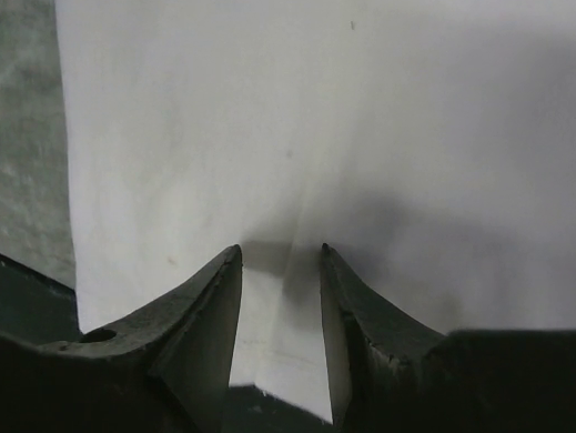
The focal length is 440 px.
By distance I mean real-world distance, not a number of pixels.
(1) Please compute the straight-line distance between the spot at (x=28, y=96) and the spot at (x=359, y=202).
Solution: It's about 13.8 centimetres.
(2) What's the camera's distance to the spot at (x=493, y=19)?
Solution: Estimated at 10.7 centimetres.
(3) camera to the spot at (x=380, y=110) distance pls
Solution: It's about 12.5 centimetres away.
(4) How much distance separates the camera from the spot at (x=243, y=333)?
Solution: It's about 18.5 centimetres away.
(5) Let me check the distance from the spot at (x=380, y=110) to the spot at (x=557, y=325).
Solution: approx 8.7 centimetres
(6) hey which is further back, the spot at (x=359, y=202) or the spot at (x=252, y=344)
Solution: The spot at (x=252, y=344) is more distant.
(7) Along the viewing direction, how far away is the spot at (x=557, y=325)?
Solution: I'd estimate 13.4 centimetres.
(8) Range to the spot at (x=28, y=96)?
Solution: The camera is 17.3 centimetres from the spot at (x=28, y=96).
